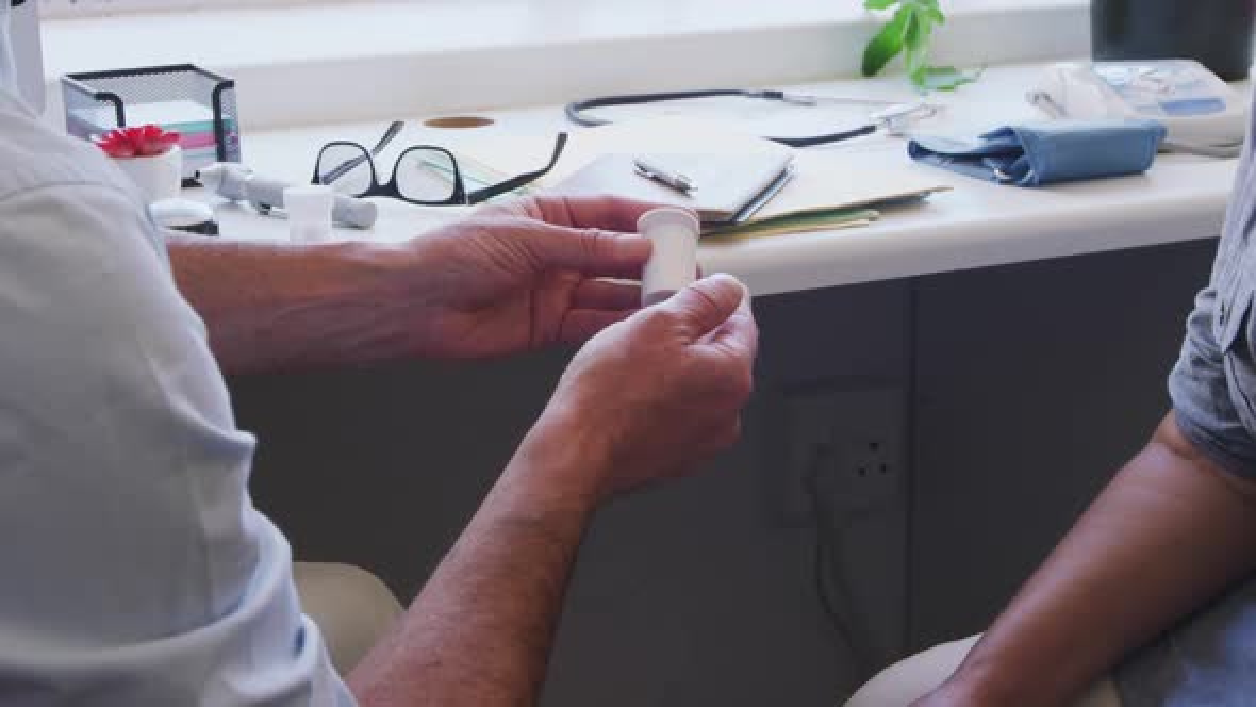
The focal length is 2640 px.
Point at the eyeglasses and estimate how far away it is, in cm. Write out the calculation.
Pixel: (414, 173)
Edge pixels: (316, 169), (543, 175)
Apparent span = sqrt((543 - 316)^2 + (175 - 169)^2) = 227 px
True span: about 15.0 cm
Depth = focal length * true span / apparent span = 2640 * 15.0 / 227 = 174.4 cm
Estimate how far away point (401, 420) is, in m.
2.036
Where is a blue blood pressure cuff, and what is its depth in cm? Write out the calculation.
Pixel: (1048, 152)
Edge pixels: (912, 158), (1159, 145)
Apparent span = sqrt((1159 - 912)^2 + (158 - 145)^2) = 247 px
True span: about 16.2 cm
Depth = focal length * true span / apparent span = 2640 * 16.2 / 247 = 173.1 cm
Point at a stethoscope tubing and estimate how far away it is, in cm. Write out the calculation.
Pixel: (643, 99)
Edge pixels: (569, 103), (878, 128)
Apparent span = sqrt((878 - 569)^2 + (128 - 103)^2) = 310 px
True span: about 23.0 cm
Depth = focal length * true span / apparent span = 2640 * 23.0 / 310 = 195.9 cm
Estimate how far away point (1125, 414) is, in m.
2.222
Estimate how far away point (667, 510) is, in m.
2.147
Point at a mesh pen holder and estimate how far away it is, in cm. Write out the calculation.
Pixel: (160, 107)
Edge pixels: (62, 90), (239, 124)
Apparent span = sqrt((239 - 62)^2 + (124 - 90)^2) = 180 px
True span: about 12.0 cm
Depth = focal length * true span / apparent span = 2640 * 12.0 / 180 = 176.0 cm
